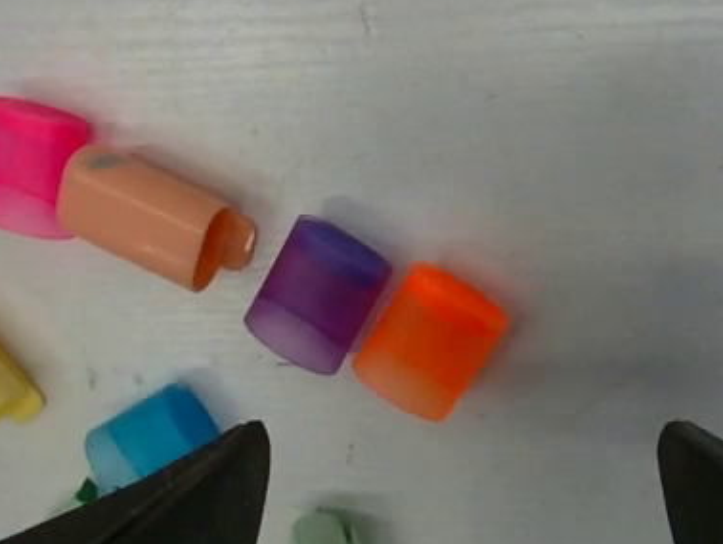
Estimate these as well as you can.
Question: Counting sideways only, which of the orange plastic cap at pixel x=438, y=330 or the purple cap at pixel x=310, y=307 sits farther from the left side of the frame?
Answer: the orange plastic cap

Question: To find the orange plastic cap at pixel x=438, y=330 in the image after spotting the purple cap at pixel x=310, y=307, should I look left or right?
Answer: right

